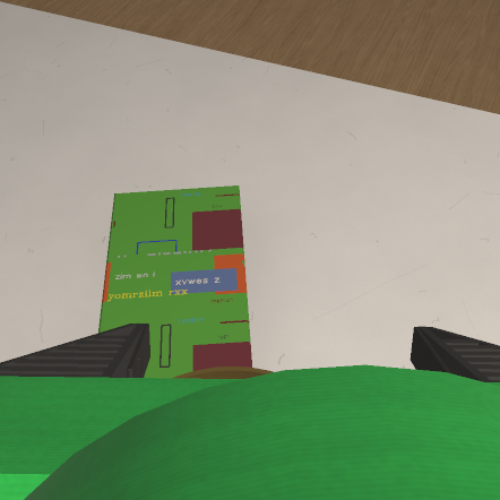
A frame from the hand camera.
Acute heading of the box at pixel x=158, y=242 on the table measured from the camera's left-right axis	86 deg
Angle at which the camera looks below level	50 deg
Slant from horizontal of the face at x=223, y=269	0 deg
